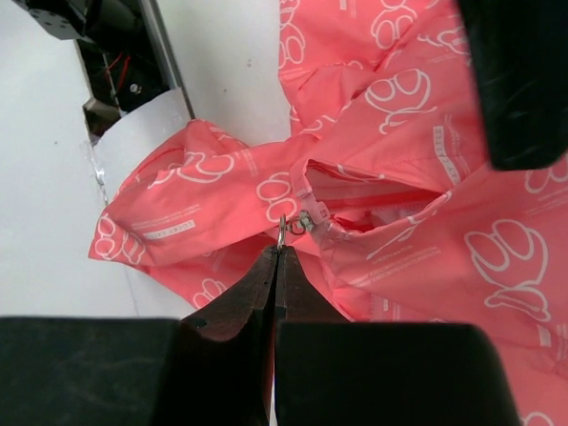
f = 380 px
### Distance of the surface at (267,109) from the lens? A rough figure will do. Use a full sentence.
From the lens, the surface at (267,109) is about 16 inches away.

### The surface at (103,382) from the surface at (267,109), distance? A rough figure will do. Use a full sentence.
A straight line from the surface at (103,382) to the surface at (267,109) would be 15 inches long.

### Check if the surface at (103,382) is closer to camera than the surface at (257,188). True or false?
True

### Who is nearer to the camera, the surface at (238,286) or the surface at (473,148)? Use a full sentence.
Of the two, the surface at (238,286) and the surface at (473,148), the one nearest the camera is the surface at (238,286).

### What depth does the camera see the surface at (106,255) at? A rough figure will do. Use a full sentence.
From the lens, the surface at (106,255) is about 13 inches away.

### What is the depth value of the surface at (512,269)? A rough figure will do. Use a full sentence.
The camera depth at the surface at (512,269) is 7 inches.

